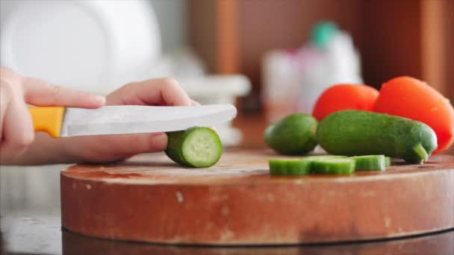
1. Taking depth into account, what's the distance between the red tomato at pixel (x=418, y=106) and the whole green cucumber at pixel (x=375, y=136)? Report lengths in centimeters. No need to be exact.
roughly 6 cm
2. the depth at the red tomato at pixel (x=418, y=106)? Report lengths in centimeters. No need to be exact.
roughly 87 cm
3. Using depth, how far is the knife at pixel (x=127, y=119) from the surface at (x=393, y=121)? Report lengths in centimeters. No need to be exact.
roughly 19 cm
